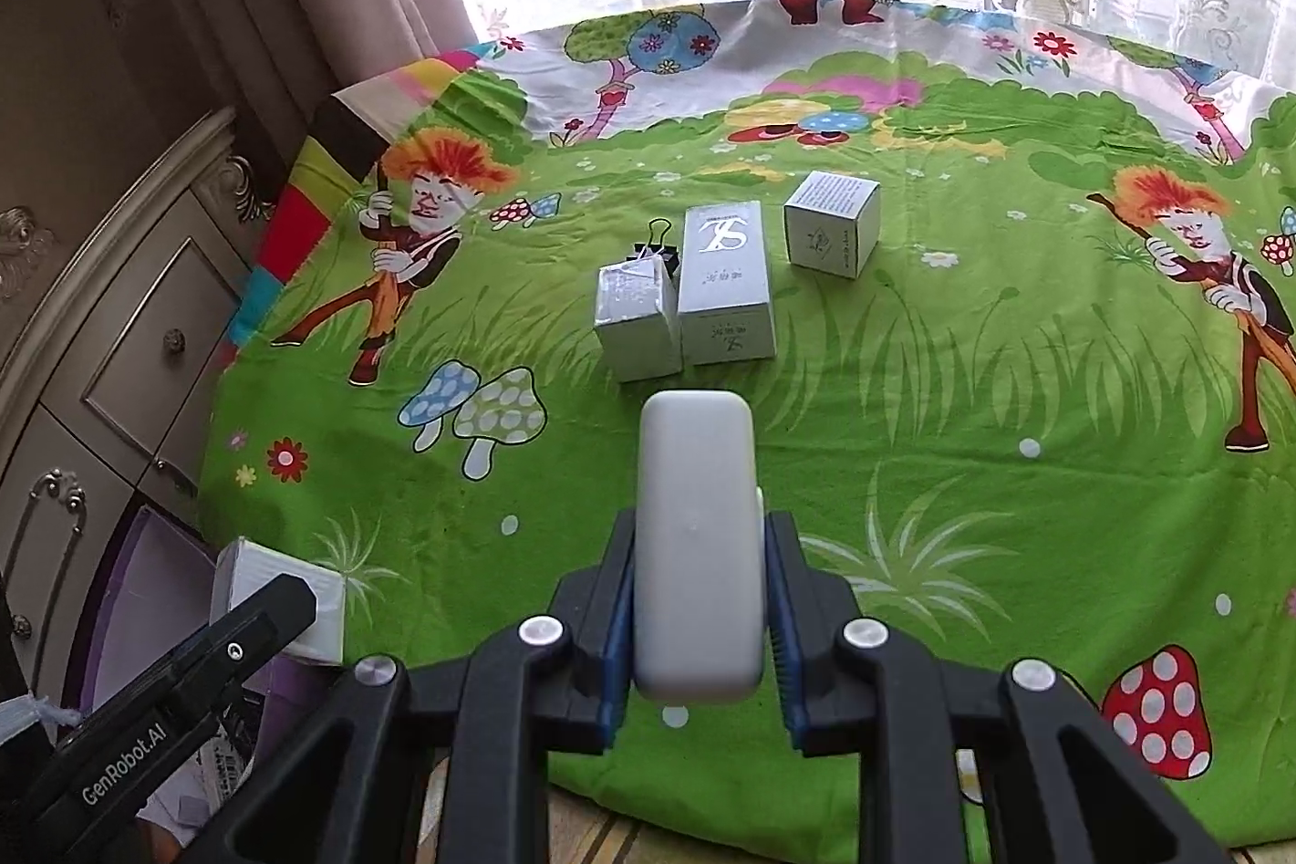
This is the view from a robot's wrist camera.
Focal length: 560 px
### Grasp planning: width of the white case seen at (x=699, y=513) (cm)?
About 2.2 centimeters, judging by the image.

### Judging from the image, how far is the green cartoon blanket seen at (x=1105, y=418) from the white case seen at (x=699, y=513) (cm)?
21.4 centimeters or so.

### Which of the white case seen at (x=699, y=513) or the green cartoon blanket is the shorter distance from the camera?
The white case is closest.

